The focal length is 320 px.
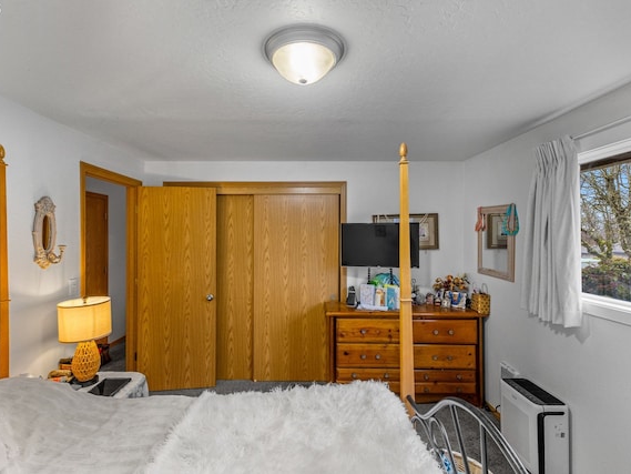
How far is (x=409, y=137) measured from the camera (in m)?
2.60

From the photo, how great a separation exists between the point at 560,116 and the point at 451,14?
1.48 meters

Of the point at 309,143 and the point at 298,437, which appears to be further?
the point at 309,143

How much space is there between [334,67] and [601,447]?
247 centimetres

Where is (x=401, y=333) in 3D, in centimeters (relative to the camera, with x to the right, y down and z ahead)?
(44, 49, 167)

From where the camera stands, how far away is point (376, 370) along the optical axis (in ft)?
9.72

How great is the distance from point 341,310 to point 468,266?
1.44m

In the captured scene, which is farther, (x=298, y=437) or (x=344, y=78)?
(x=344, y=78)

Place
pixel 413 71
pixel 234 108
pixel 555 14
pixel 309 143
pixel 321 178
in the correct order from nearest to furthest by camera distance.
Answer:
pixel 555 14
pixel 413 71
pixel 234 108
pixel 309 143
pixel 321 178

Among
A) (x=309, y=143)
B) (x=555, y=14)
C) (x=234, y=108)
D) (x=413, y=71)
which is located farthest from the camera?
(x=309, y=143)

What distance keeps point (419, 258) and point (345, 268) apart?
0.81 meters

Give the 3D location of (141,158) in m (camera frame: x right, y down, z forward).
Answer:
(-1.78, -0.80, 3.23)

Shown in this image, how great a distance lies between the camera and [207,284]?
3162 mm

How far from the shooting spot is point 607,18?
1.19m

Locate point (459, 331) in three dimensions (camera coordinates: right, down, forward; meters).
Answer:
(1.30, 0.85, 2.96)

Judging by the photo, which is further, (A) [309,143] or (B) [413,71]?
(A) [309,143]

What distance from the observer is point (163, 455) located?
1.11m

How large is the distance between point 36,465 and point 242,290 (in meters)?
2.38

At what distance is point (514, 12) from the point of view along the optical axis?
1141 millimetres

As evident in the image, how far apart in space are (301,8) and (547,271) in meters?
2.09

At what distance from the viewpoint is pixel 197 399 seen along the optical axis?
5.06ft

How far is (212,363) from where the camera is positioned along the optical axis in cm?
317

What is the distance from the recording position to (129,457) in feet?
3.90
